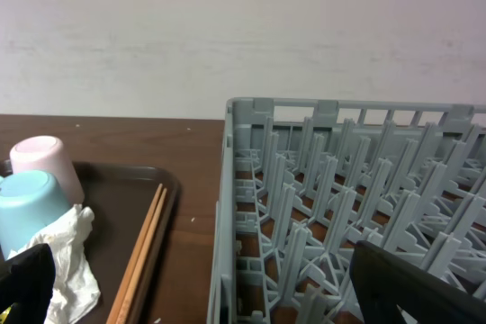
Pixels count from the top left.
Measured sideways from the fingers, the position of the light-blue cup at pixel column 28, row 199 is 150 millimetres left.
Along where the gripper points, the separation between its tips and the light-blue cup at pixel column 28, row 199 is 140 millimetres.
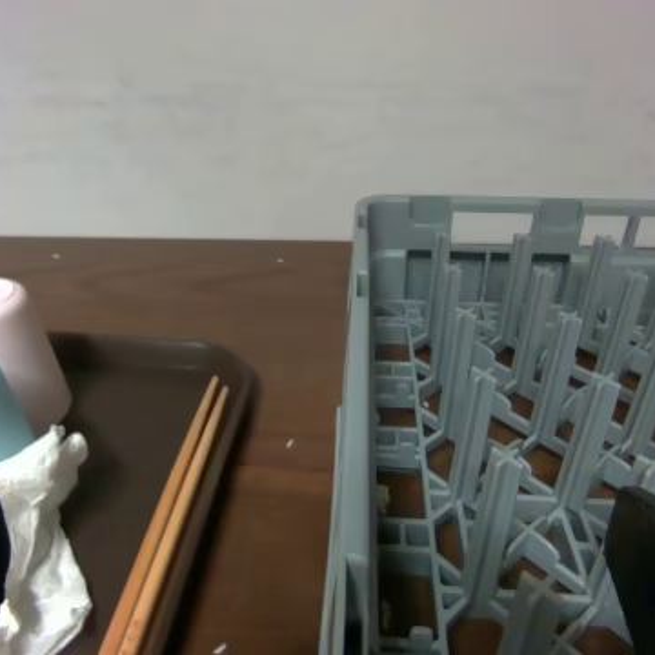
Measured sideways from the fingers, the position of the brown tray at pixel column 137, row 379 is 119 millimetres left.
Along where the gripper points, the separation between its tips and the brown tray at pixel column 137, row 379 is 281 millimetres.
